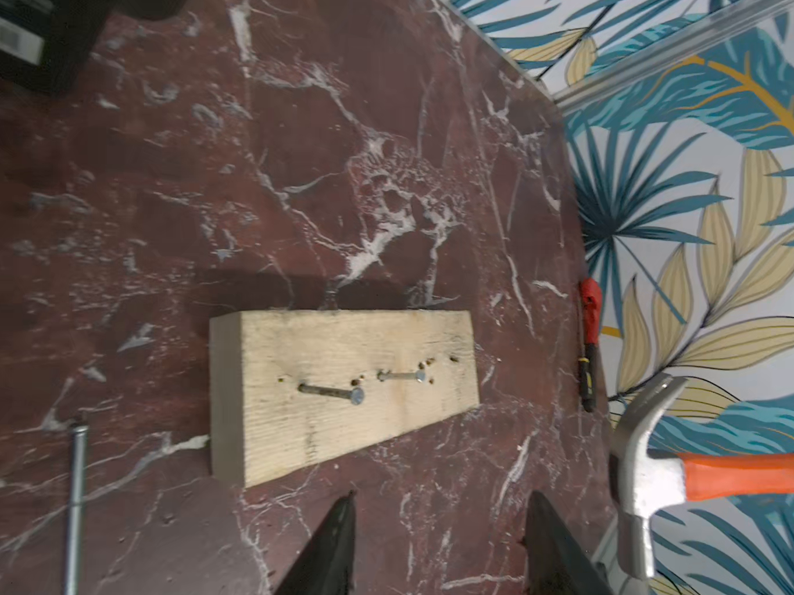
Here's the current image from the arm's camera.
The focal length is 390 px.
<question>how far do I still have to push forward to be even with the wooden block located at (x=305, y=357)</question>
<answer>~11.5 cm.</answer>
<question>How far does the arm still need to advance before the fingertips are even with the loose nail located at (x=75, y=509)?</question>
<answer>~4.6 cm.</answer>
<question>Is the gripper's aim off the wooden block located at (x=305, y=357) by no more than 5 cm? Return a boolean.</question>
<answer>False</answer>
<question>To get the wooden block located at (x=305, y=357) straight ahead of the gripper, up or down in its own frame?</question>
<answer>Down.</answer>
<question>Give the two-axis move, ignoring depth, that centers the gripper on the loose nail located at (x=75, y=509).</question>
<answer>Left: 15.4 cm, then down: 6.5 cm.</answer>
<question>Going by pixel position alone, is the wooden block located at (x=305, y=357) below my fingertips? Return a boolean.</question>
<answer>False.</answer>
